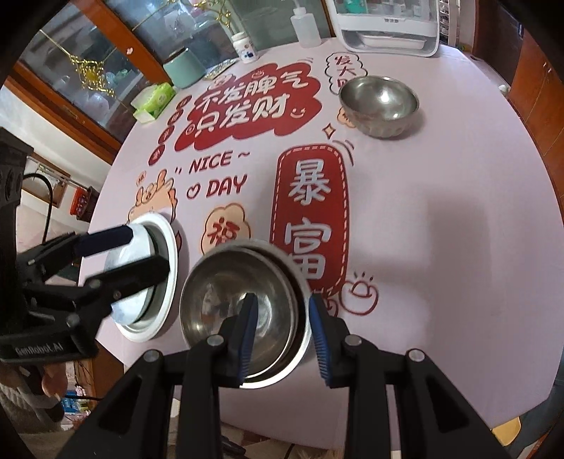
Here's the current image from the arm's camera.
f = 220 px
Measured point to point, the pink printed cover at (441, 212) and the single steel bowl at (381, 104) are 17 cm apart.
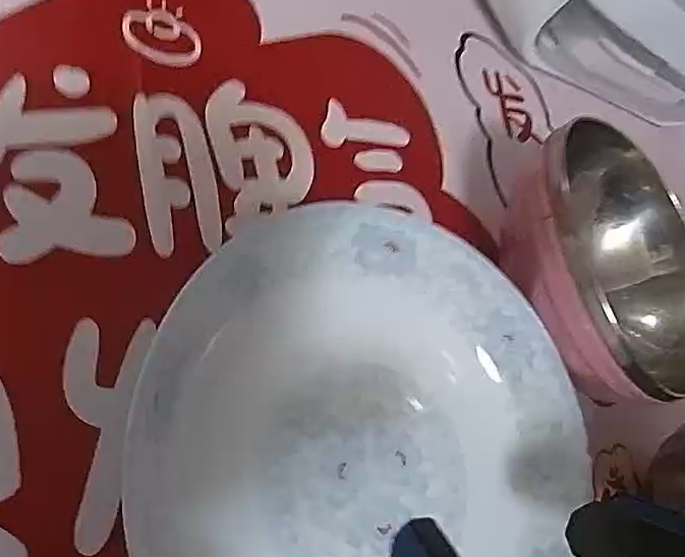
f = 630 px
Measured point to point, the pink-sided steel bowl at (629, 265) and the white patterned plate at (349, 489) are 17 cm apart.
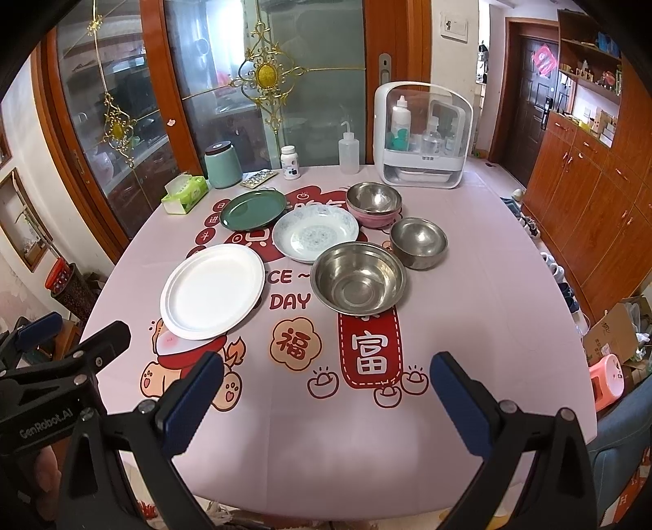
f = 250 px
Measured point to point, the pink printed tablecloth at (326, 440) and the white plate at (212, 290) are 34 cm apart.
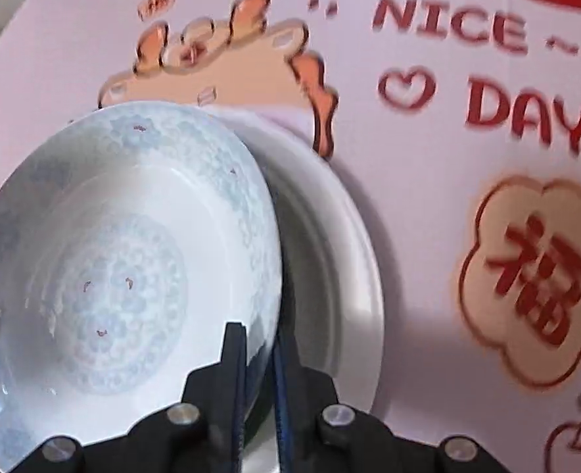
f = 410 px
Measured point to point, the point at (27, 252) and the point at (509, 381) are 24 cm apart.
